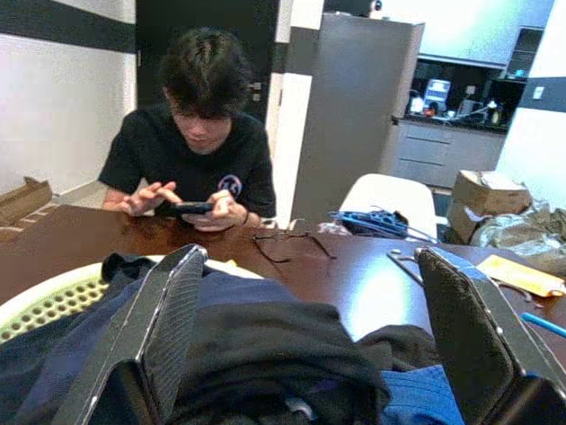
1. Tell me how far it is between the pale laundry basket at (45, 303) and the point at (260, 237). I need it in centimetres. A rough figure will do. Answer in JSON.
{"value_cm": 43}
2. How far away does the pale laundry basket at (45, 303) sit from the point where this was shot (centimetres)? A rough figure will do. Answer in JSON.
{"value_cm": 36}
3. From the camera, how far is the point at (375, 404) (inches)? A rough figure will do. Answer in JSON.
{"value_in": 9}
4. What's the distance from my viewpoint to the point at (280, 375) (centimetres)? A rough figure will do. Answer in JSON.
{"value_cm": 21}
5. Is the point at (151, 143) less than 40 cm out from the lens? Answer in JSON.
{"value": false}
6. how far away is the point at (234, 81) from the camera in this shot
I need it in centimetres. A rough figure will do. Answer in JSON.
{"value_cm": 74}
